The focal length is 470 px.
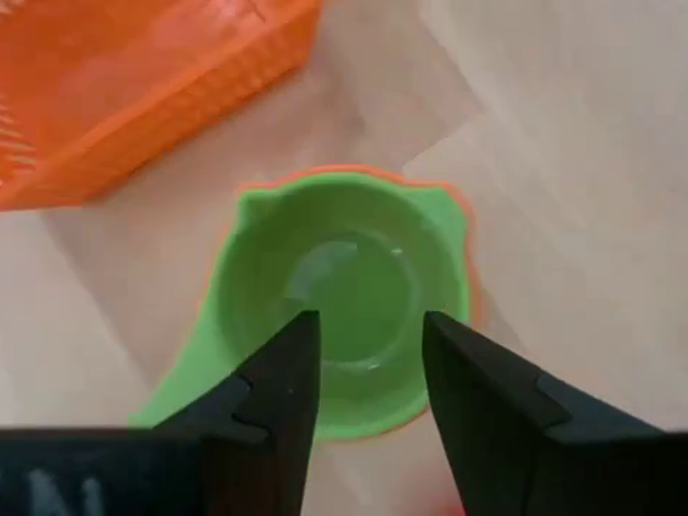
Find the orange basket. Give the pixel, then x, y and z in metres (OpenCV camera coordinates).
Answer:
[91, 86], at (-0.114, -0.077, 0.205)

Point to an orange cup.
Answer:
(460, 215)

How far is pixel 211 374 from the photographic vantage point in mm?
139

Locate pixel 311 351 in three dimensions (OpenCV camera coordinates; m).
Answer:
(-0.006, 0.017, 0.085)

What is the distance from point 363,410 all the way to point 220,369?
0.046m

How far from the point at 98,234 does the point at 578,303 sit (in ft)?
0.682

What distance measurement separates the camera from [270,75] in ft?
0.622

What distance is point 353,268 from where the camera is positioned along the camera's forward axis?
178mm

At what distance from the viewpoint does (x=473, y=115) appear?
203 millimetres

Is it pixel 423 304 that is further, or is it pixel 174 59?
pixel 174 59

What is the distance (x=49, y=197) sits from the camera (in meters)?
0.170

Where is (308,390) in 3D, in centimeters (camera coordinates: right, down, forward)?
(-0.6, 2.4, 8.4)

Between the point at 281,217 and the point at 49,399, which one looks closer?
the point at 281,217

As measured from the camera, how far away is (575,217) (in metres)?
0.198

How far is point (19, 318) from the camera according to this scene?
7.85 inches

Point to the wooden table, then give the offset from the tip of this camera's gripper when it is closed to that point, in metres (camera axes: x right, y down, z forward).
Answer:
(621, 215), offset (0.109, -0.036, 0.088)

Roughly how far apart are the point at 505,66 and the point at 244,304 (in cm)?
15.1

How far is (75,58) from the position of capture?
0.206 metres

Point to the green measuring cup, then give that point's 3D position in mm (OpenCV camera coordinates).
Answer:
[349, 308], at (2, 20, 179)

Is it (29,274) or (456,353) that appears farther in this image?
(29,274)

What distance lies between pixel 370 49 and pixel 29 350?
7.85 inches
